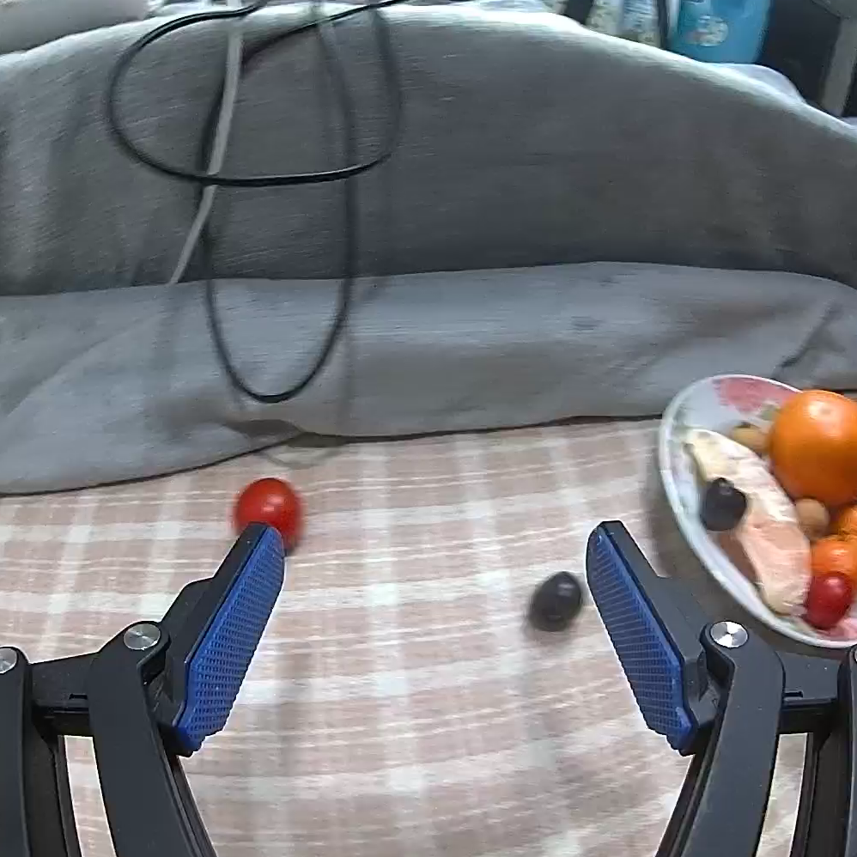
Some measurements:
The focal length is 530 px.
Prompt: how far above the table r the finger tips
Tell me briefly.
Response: The drop is 0.090 metres.

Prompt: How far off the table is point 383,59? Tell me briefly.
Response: It's 0.175 metres up.

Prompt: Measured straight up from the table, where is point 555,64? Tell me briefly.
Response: Its height is 0.181 metres.

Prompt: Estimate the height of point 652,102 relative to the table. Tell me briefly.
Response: It's 0.172 metres up.

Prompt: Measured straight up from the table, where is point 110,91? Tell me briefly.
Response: Its height is 0.170 metres.

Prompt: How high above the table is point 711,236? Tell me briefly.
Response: Its height is 0.096 metres.

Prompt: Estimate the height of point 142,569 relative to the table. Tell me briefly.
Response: It's 0.000 metres up.

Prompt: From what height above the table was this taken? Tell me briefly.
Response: It's 0.203 metres up.

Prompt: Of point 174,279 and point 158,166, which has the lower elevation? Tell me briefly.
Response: It's point 174,279.

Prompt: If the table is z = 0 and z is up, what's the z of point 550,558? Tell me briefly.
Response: Its height is 0.000 metres.

